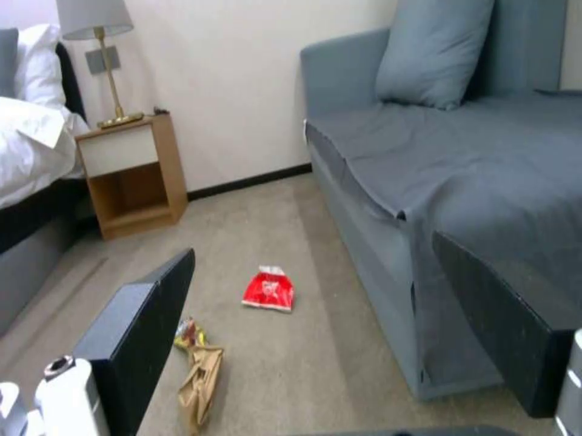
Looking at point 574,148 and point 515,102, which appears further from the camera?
point 515,102

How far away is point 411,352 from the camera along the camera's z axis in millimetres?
540

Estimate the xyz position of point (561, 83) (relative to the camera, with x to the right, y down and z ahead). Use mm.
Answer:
(911, -332, 996)

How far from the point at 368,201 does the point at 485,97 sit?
0.796 m

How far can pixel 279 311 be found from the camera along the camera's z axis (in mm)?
869

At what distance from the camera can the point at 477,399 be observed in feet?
1.794

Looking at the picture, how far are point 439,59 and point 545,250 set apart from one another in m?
0.852

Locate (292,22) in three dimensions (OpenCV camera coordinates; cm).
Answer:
(0.9, -84.9, 174.4)

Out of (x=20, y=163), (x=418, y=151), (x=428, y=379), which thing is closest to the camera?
(x=428, y=379)

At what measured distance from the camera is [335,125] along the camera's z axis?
1189 mm

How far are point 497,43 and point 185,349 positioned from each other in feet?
4.223

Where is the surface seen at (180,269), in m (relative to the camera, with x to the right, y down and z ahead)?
(-0.042, 0.015, 0.113)

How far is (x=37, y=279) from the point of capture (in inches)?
50.14

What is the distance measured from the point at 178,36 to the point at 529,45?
1.648 m

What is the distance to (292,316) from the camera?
2.767 ft

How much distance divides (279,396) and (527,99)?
3.236ft

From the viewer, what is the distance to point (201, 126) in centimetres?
184.0

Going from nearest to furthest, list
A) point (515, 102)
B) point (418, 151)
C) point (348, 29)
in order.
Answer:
point (418, 151) → point (515, 102) → point (348, 29)

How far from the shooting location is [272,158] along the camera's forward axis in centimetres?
192.8

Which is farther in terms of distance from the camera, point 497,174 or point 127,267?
point 127,267

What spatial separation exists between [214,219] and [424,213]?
1310mm

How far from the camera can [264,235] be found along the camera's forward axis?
4.318 ft

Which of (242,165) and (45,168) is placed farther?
(242,165)
